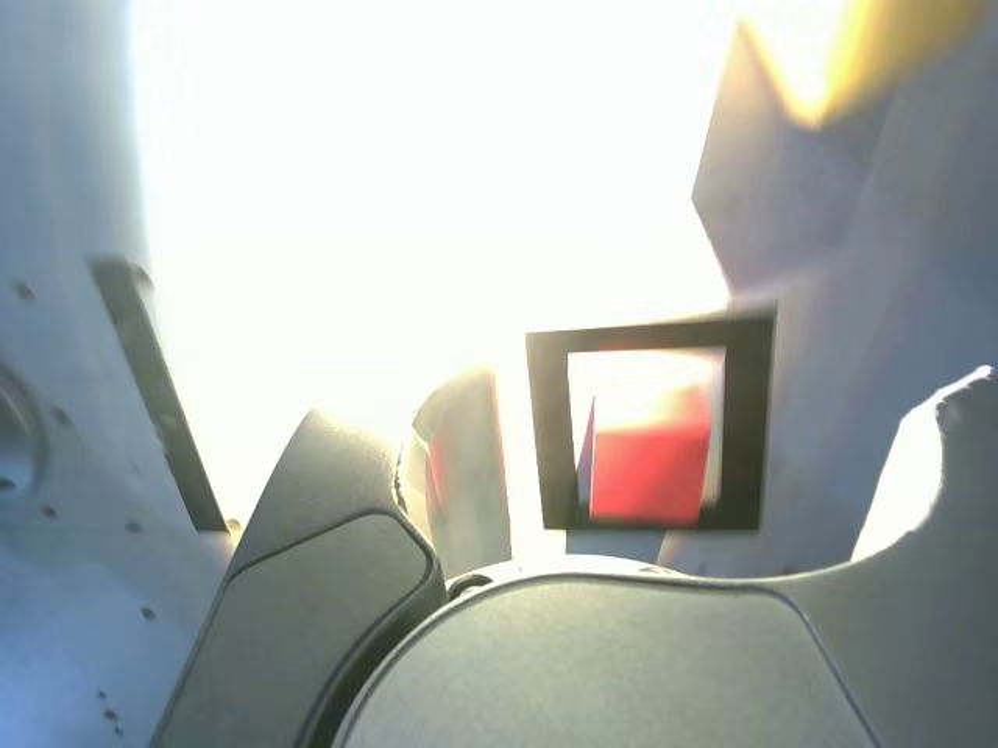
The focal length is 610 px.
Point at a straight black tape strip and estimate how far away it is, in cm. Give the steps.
Pixel: (156, 390)
Edge pixels: (110, 261), (216, 530)
Apparent size = √((216 - 110)² + (530 - 261)²) = 289 px
Physical size ≈ 14.7 cm
Distance from the camera = focal length × physical size / apparent size = 610 × 14.7 / 289 = 31.0 cm
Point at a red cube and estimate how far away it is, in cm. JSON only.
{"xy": [654, 455], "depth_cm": 22.5}
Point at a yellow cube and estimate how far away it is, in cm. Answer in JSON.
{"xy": [894, 44], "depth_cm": 18.8}
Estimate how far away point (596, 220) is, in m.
0.226
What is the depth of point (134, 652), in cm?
38.3
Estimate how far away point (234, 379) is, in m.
0.283
